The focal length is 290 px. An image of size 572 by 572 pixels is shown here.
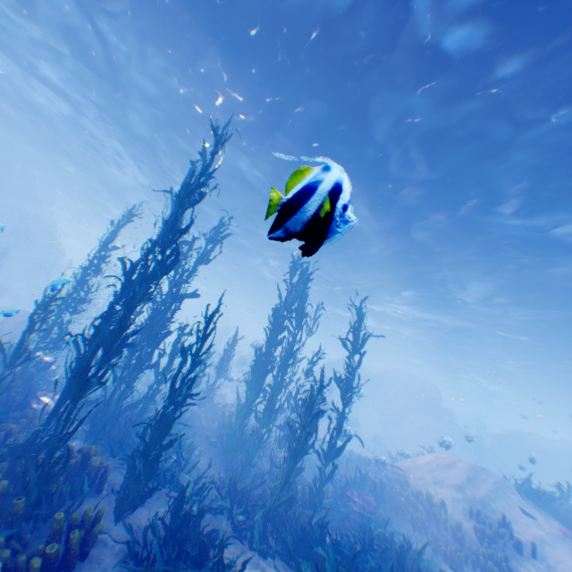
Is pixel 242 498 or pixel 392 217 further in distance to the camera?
pixel 392 217

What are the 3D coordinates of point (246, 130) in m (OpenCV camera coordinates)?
(-1.71, -6.69, 12.27)

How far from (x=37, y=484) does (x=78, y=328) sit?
62.6 feet

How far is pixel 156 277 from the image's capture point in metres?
5.80

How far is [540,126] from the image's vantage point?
26.3ft

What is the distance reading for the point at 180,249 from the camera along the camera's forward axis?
386 inches

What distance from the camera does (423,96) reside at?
842cm

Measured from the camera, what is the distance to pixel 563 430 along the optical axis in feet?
155

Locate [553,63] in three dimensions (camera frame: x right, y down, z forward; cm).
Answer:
(628, -523, 671)

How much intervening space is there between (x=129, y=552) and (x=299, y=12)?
12.4 m

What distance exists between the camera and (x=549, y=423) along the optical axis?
152 ft

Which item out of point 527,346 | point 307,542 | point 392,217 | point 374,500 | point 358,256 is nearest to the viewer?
point 307,542

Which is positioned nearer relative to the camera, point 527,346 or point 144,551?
point 144,551

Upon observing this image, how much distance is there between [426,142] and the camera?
31.9 ft

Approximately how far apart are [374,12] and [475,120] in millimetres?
4127

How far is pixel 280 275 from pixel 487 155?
20.7 m

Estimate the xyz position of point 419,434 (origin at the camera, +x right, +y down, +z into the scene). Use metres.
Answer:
(13.51, 15.05, 28.92)

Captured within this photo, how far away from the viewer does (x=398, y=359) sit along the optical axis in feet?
147

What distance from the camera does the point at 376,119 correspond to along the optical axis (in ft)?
31.6

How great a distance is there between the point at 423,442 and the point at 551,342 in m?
15.1

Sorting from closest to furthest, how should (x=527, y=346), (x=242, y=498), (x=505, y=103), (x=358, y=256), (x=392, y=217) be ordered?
(x=242, y=498)
(x=505, y=103)
(x=392, y=217)
(x=358, y=256)
(x=527, y=346)

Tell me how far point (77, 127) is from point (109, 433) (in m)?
17.9

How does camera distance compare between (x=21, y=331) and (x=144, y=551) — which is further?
(x=21, y=331)
